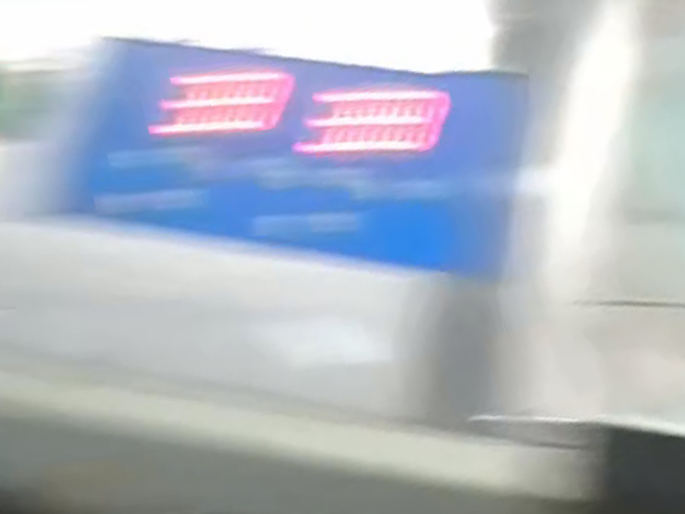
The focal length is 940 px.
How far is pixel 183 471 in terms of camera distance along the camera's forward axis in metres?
0.361

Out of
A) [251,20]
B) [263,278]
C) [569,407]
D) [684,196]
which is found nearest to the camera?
[263,278]

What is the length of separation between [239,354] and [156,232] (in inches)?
2.23

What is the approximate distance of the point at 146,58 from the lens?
37.9cm

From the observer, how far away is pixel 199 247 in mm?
353

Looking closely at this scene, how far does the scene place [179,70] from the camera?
1.240 ft

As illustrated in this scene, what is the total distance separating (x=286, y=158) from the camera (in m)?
0.364

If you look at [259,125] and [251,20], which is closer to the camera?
[259,125]

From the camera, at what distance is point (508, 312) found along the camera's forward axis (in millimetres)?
672

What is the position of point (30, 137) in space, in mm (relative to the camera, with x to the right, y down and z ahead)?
(-124, -47, 370)

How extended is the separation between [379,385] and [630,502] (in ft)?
2.089

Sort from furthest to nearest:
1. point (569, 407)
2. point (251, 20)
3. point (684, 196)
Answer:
point (251, 20) → point (684, 196) → point (569, 407)

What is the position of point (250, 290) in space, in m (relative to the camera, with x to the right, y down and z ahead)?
(-0.034, 0.012, 0.348)

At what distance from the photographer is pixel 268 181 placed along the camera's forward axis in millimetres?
361

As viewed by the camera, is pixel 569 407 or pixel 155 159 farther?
pixel 569 407

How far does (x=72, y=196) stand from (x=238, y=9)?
68.9 centimetres

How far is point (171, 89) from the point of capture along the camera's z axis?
1.230 ft

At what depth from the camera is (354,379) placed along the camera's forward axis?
0.338 meters

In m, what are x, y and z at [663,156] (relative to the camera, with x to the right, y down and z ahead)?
(0.283, -0.089, 0.832)

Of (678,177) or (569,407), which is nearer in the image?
(569,407)

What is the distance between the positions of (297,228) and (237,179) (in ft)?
0.105

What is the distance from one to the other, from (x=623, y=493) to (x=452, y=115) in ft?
2.072

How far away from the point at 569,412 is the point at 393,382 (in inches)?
12.82
